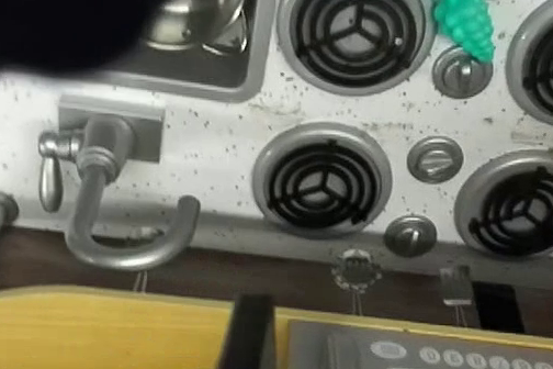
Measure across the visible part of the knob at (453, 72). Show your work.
True size ≈ 4.8 cm
Edges: (436, 64), (484, 88)
Size in the image = √((484 - 436)² + (88 - 64)²) = 54 px
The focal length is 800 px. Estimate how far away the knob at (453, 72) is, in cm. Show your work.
Depth = focal length · true size / size in the image = 800 · 4.8 / 54 = 71.1 cm
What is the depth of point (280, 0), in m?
0.664
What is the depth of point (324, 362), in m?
0.549
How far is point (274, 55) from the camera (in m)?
0.697
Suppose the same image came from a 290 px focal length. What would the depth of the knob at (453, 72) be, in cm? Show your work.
Depth = focal length · true size / size in the image = 290 · 4.8 / 54 = 25.8 cm
